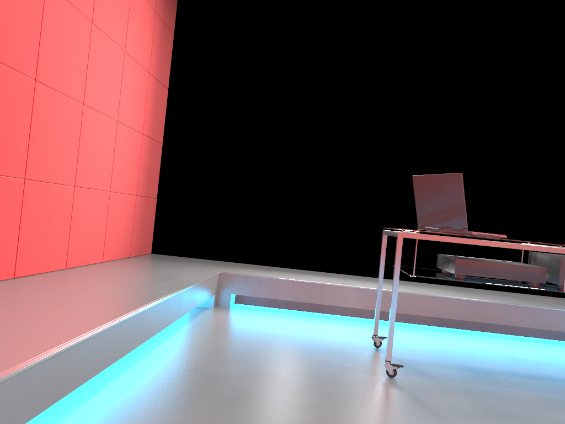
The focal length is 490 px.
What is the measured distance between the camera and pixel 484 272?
94.1 inches

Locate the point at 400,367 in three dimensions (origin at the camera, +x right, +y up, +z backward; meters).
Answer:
(0.54, -0.71, -2.24)

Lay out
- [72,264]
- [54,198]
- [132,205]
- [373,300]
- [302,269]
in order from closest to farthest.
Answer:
[54,198] → [72,264] → [373,300] → [132,205] → [302,269]

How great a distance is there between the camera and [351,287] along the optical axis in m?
3.49

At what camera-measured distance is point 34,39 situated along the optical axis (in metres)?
2.42

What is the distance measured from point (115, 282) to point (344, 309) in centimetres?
176

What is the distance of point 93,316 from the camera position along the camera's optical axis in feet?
5.95

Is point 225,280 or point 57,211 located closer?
point 57,211

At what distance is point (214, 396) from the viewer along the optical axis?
1819mm

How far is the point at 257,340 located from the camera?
106 inches

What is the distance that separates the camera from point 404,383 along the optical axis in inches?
86.3

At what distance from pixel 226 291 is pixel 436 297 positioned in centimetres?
150

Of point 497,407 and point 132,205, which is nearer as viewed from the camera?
point 497,407

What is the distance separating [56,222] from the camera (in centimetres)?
278

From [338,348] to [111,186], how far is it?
1.94m

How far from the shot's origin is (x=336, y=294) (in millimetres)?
3504

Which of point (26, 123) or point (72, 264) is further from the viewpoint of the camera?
point (72, 264)

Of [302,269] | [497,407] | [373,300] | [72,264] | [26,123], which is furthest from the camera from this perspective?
[302,269]

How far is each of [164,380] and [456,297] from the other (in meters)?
2.29

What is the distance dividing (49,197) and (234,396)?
1.59m

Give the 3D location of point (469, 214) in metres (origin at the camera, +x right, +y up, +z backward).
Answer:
(1.62, -0.02, -4.22)

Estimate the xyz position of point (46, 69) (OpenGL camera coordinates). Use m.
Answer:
(-1.23, 0.74, -2.54)

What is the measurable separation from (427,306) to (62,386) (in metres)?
2.64
